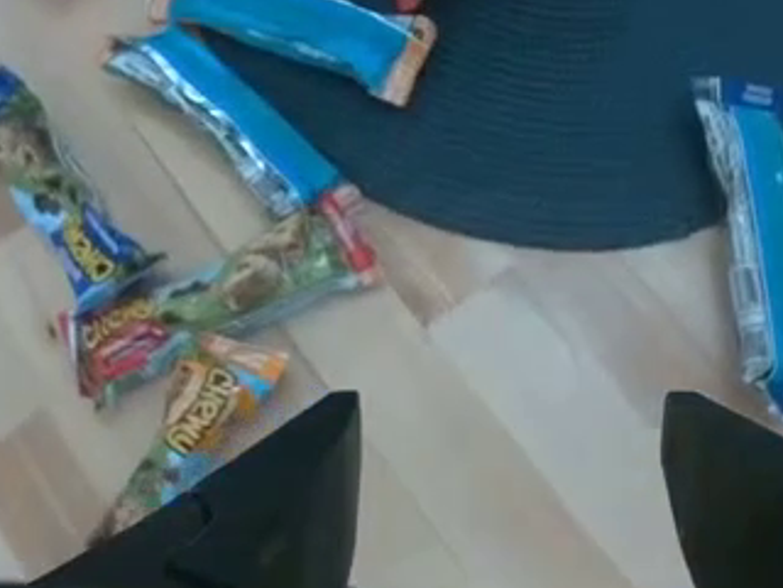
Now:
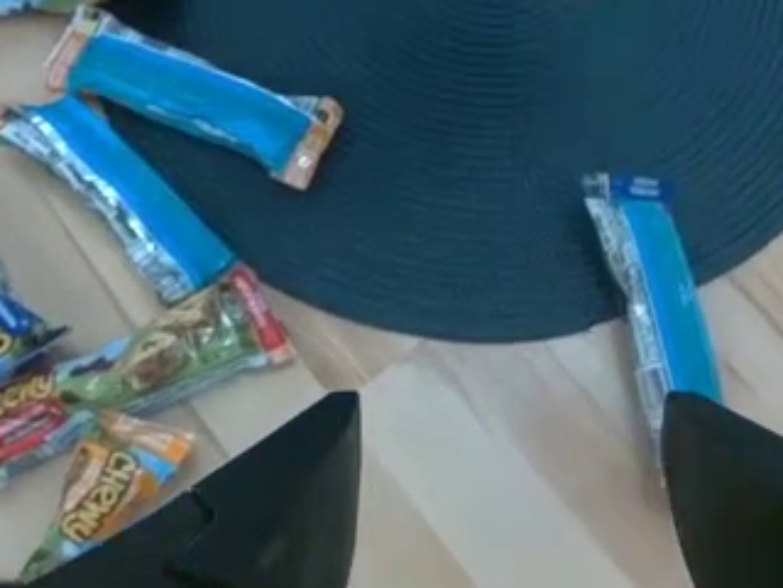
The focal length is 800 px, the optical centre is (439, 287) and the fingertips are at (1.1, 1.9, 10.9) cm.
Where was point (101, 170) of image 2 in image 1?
[209, 94]
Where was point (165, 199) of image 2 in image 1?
[269, 120]
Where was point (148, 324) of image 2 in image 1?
[239, 249]
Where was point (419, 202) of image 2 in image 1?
[520, 111]
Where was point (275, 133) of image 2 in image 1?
[373, 52]
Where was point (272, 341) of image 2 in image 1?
[361, 264]
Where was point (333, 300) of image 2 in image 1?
[434, 213]
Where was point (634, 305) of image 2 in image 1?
[736, 211]
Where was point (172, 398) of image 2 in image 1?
[266, 319]
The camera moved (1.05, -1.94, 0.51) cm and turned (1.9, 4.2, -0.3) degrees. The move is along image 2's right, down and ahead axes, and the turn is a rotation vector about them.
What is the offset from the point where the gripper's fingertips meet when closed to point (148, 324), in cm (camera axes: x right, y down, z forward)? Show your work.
Same point in image 1: (239, 249)
Lens distortion: small
Corrected for the turn = (239, 249) rotated by (-1.9, -4.2, 0.3) degrees = (176, 274)
Disparity in y = 274 - 324 = -50 px
Pixels from centre = 274 - 287 = -13 px
Depth = (focal length × move down - pixels from centre × move ahead) / disparity = (800 × (-1.94) - (-13) × 0.51) / (-50) = (-1552 - (-6.63)) / (-50) = -1545.37 / (-50) = 30.9 cm
Right of the camera = (x - centre x) × depth / focal length = (148 - 439) × 30.9 / 800 = -11.2 cm
Down from the camera = (y - centre y) × depth / focal length = (324 - 287) × 30.9 / 800 = 1.4 cm
From the fingertips = (right, down, depth) - fingertips = (-11.2, 1.4, 30.9) - (1.1, 1.9, 10.9) = (-12.3, -0.5, 20.0) cm
Between the fingers? no
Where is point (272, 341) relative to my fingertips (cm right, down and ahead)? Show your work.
Same point in image 1: (361, 264)
Lens distortion: small
Corrected for the turn = (361, 264) rotated by (-1.9, -4.2, 0.3) degrees = (301, 290)
Disparity in y = 290 - 341 = -51 px
Pixels from centre = 290 - 287 = 3 px
Depth = (focal length × move down - pixels from centre × move ahead) / disparity = (800 × (-1.94) - 3 × 0.51) / (-51) = (-1552 - 1.53) / (-51) = -1553.53 / (-51) = 30.5 cm
Right of the camera = (x - centre x) × depth / focal length = (272 - 439) × 30.5 / 800 = -6.4 cm
Down from the camera = (y - centre y) × depth / focal length = (341 - 287) × 30.5 / 800 = 2.1 cm
From the fingertips = (right, down, depth) - fingertips = (-6.4, 2.1, 30.5) - (1.1, 1.9, 10.9) = (-7.5, 0.2, 19.6) cm
Between the fingers? no
